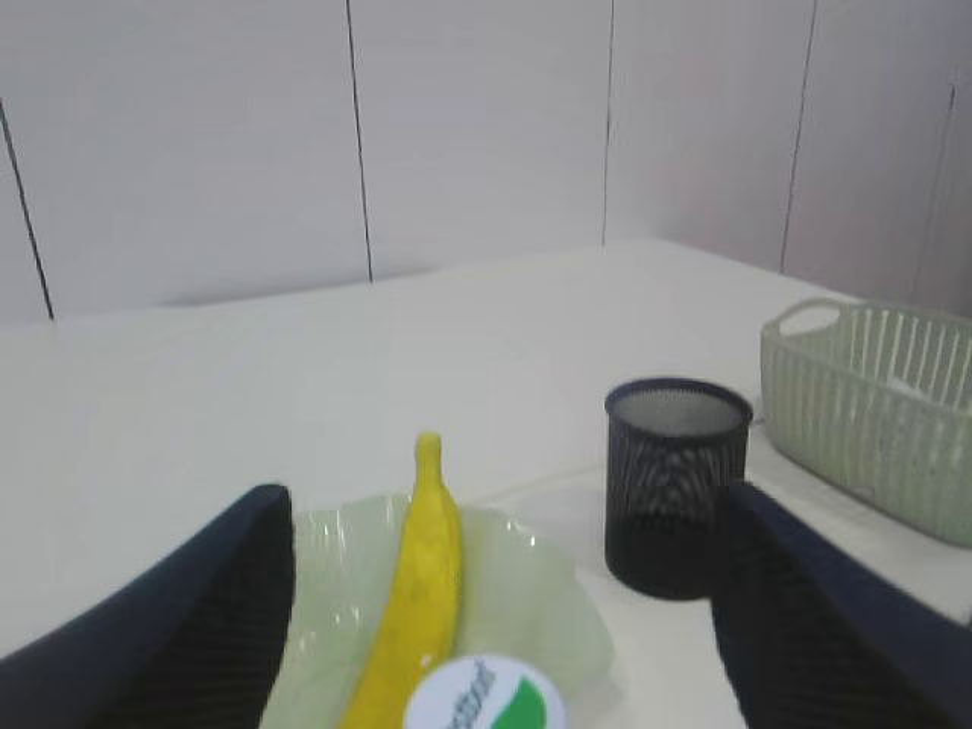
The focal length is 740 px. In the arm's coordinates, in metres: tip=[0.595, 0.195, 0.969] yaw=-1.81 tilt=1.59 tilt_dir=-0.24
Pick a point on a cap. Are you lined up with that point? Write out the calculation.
Cap: pixel (483, 696)
Going straight down, the gripper lands: below the picture
Offset right in the picture ≈ -0.002 m
Offset up in the picture ≈ 0.013 m
Picture right, in the arm's axes = (cos(yaw), sin(yaw)) = (cos(-1.81), sin(-1.81)) = (-0.237, -0.972)
Picture up, in the arm's axes = (-sin(yaw), cos(yaw)) = (0.972, -0.237)
Move = offset right · picture right + offset up · picture up = -0.002 · (-0.237, -0.972) + 0.013 · (0.972, -0.237) = (0.013, -0.001) m
Target = tip + move = (0.595, 0.195) + (0.013, -0.001) = (0.608, 0.194) m
Distance to move = √(0.013² + (-0.001)²) = 0.013 m
Lined up (within 0.02 m)? 0.013 < 0.02, so yes
